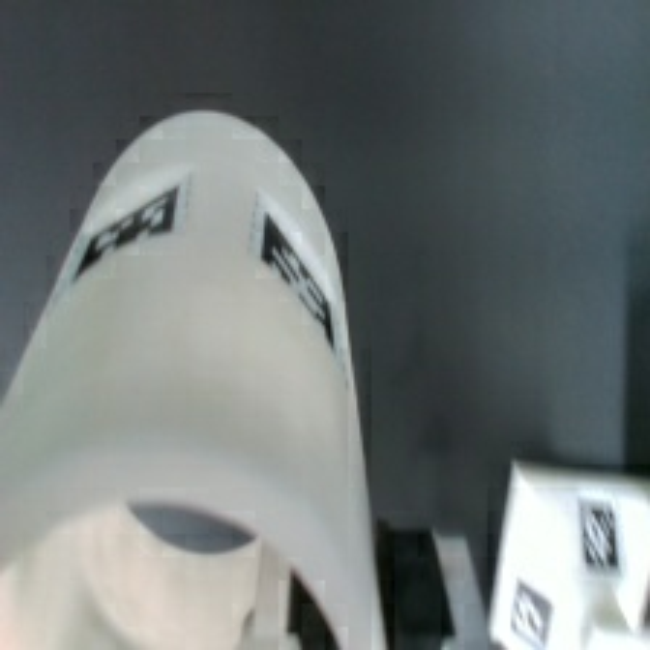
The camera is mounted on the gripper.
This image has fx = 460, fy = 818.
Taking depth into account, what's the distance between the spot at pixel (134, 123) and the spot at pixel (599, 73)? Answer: 22.5 centimeters
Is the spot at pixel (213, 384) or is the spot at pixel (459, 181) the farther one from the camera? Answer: The spot at pixel (459, 181)
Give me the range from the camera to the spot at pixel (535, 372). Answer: 25.1 centimeters
